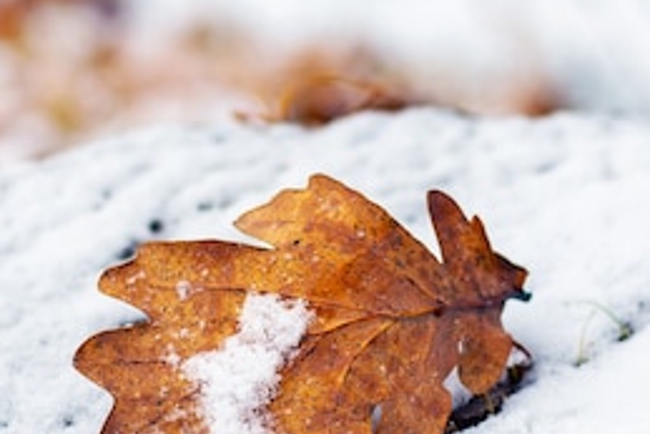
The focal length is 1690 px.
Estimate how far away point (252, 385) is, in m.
0.355
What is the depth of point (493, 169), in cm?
47.0
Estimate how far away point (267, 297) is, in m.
0.363
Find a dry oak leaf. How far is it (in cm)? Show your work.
Location: (304, 342)
Edge pixels: (89, 377), (525, 292)
Size in the image = √((525 - 89)² + (377 - 292)²) = 444 px
True size ≈ 9.5 cm
Depth = focal length × true size / size in the image = 1690 × 9.5 / 444 = 36.2 cm
